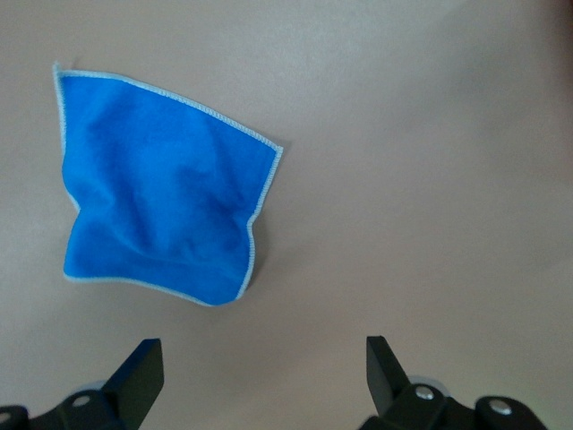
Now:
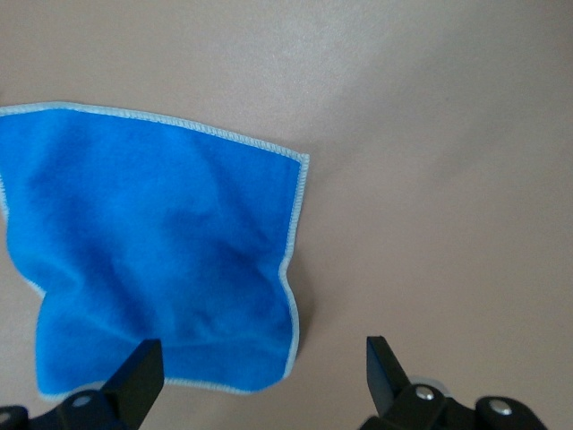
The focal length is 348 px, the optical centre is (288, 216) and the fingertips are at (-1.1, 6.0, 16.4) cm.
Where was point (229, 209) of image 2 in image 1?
[222, 173]
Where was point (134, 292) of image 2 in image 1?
[144, 217]
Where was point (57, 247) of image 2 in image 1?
[101, 175]
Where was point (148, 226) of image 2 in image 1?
[163, 173]
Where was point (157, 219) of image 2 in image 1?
[170, 170]
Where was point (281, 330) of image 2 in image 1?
[241, 263]
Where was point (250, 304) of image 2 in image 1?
[223, 241]
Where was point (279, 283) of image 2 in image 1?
[246, 231]
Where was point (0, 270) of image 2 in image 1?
[50, 184]
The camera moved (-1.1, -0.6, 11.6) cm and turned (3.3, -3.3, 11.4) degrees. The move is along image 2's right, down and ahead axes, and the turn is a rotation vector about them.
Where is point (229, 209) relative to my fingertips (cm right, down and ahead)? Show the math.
In image 1: (222, 173)
Lens distortion: small
Without the rotation = (222, 173) rotated by (-3.3, 3.3, -11.4) degrees = (238, 205)
Disparity in x = 238 - 229 = 9 px, too small to triangulate
Estimated depth ≈ 25.5 cm
Right of the camera = (x - centre x) · depth / focal length = (229 - 288) · 25.5 / 348 = -4.3 cm
Down from the camera = (y - centre y) · depth / focal length = (209 - 216) · 25.5 / 348 = -0.5 cm
Offset = (right, down, depth) - fingertips = (-4.3, -0.5, 25.5) - (-1.1, 6.0, 16.4) = (-3.2, -6.5, 9.1) cm
Between the fingers? no
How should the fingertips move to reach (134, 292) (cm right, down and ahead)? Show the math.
In image 1: (144, 217)
Lens distortion: small
Without the rotation = (144, 217) rotated by (-3.3, 3.3, -11.4) degrees = (171, 263)
Disparity in x = 171 - 134 = 37 px
Pixels from centre = 171 - 288 = -117 px
Depth = (focal length · move right - pixels from centre · move ahead) / disparity = (348 · (-1.1) - (-117) · 11.6) / 37 = (-382.8 - (-1357.2)) / 37 = 974.4 / 37 = 26.3 cm
Right of the camera = (x - centre x) · depth / focal length = (134 - 288) · 26.3 / 348 = -11.6 cm
Down from the camera = (y - centre y) · depth / focal length = (292 - 216) · 26.3 / 348 = 5.7 cm
Offset = (right, down, depth) - fingertips = (-11.6, 5.7, 26.3) - (-1.1, 6.0, 16.4) = (-10.5, -0.3, 9.9) cm
Between the fingers? no
